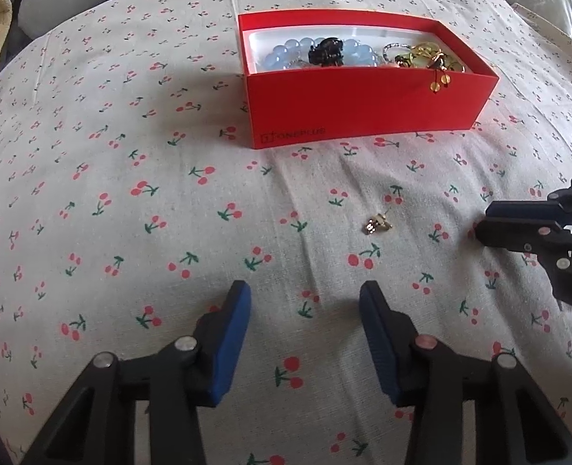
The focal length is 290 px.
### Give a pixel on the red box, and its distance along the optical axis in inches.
(362, 109), 6.3 inches

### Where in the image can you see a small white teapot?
Can't see any small white teapot.

